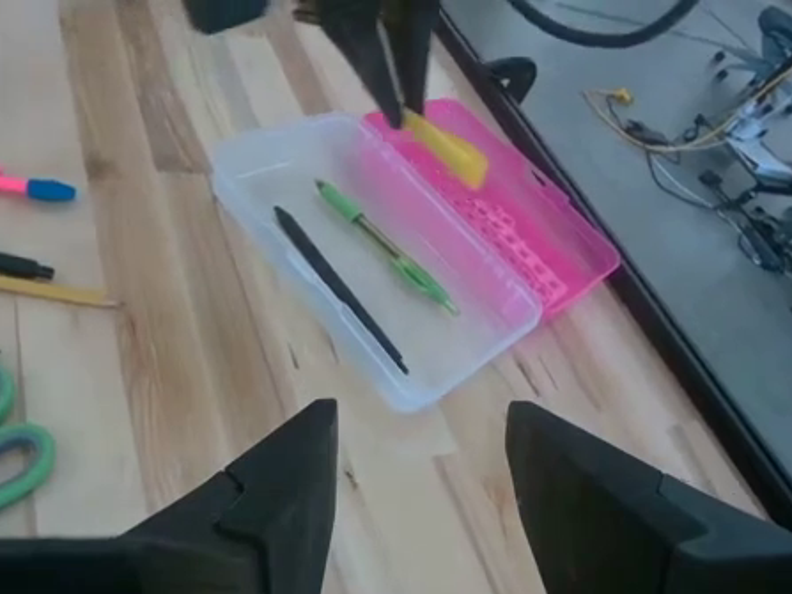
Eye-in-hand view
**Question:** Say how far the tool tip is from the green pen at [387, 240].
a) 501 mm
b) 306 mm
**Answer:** b

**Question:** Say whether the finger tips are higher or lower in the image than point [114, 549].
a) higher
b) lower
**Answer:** a

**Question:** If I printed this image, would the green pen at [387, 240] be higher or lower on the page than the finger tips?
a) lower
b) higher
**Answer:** b

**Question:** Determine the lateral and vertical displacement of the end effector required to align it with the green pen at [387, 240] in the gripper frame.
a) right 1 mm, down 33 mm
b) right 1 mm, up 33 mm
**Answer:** a

